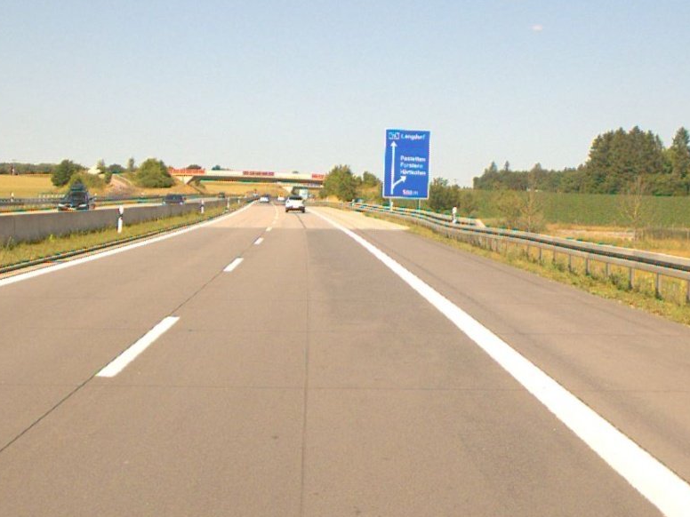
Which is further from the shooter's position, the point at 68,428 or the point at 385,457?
the point at 68,428

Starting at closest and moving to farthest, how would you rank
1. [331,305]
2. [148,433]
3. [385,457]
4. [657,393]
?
[385,457] < [148,433] < [657,393] < [331,305]

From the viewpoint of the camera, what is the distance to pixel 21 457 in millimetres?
8487

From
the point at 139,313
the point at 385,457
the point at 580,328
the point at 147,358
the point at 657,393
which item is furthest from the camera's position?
the point at 139,313

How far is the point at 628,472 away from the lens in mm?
8179

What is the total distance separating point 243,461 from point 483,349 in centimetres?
652

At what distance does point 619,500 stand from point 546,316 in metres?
11.6

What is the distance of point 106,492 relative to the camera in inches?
296

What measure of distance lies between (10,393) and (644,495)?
552cm

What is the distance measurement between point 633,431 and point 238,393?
10.6 ft

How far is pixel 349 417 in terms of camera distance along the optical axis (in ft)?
33.1

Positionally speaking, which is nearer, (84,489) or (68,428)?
(84,489)

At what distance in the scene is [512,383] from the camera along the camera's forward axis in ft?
39.3

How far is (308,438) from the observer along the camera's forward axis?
925cm

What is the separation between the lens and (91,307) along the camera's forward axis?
19579 mm

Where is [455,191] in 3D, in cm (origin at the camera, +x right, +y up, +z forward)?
(414, 240, 5363)

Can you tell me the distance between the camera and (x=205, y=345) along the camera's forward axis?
1482 centimetres

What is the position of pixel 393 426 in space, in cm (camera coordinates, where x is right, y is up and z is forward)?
(33, -108, 972)

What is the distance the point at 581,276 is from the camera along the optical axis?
26.8 meters

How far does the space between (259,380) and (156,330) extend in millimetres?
4627

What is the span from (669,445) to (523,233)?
28116 millimetres

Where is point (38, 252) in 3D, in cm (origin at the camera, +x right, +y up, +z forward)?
(-736, 14, 3460)

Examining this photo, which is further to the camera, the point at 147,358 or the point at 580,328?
the point at 580,328
